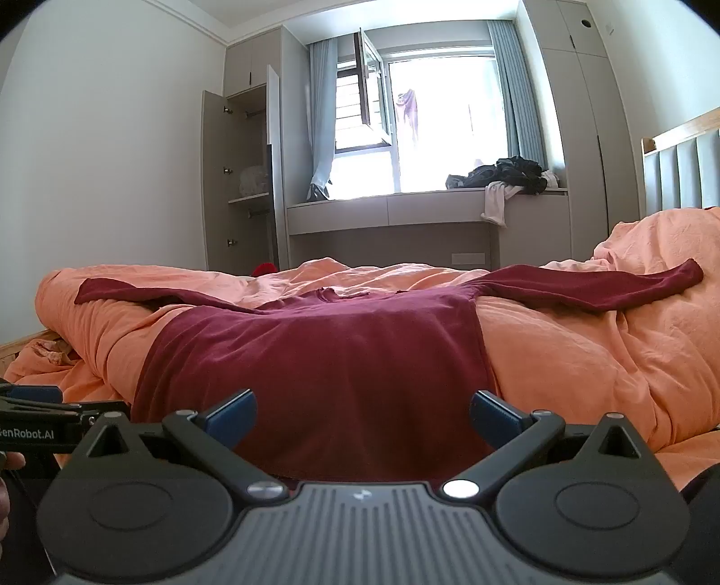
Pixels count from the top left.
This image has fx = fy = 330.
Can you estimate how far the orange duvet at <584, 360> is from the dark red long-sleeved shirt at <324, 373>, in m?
Around 0.204 m
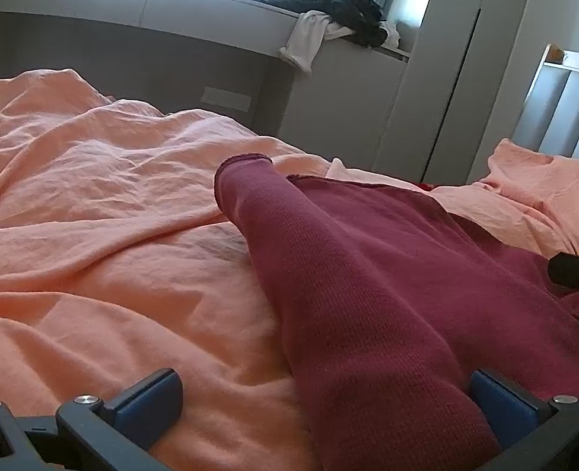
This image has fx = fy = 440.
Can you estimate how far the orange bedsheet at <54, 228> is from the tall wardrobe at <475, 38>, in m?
Around 2.130 m
